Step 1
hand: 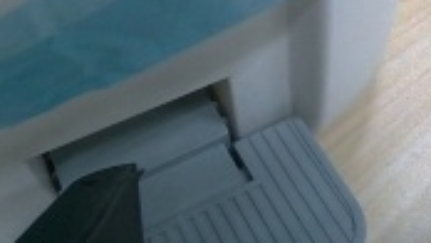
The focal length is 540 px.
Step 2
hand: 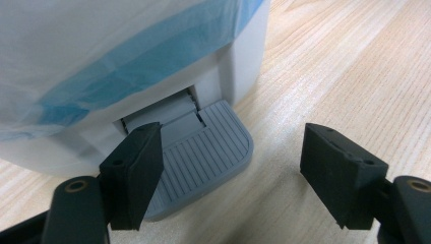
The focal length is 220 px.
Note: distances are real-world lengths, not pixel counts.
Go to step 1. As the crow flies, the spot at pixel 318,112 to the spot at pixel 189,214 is 3.7 centimetres.
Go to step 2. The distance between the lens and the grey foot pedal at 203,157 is 10.8 centimetres.
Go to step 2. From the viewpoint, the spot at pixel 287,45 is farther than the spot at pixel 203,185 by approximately 6.2 centimetres.
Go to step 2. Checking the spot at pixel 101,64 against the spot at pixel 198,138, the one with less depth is the spot at pixel 101,64.
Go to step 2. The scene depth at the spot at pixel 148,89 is 8.9 centimetres.
